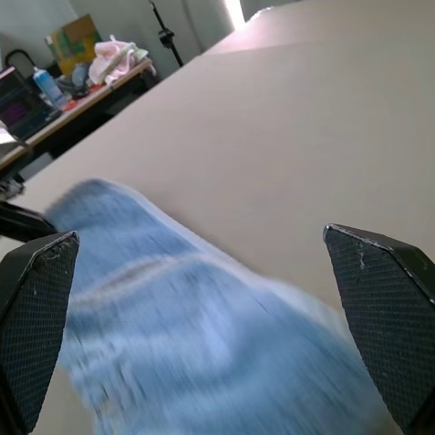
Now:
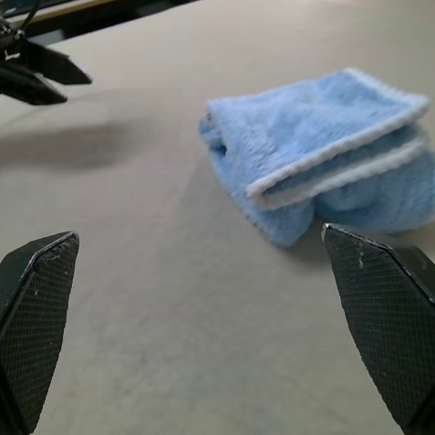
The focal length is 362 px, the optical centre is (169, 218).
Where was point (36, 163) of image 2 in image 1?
hidden
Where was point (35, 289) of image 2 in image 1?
on the gripper
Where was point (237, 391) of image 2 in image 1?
out of view
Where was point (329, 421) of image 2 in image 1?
out of view
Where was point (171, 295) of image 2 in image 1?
out of view
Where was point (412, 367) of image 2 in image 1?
on the gripper
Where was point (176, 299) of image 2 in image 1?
out of view
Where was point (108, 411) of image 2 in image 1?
out of view
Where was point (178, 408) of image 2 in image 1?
out of view
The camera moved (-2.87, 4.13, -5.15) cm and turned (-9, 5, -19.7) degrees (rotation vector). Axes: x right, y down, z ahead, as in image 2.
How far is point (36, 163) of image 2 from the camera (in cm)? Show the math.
Same point in image 1: hidden, so can't triangulate
Depth ~ 34.0 cm
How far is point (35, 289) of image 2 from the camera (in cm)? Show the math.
Same point in image 1: it moves with the camera, so can't triangulate
Depth ~ 7.1 cm
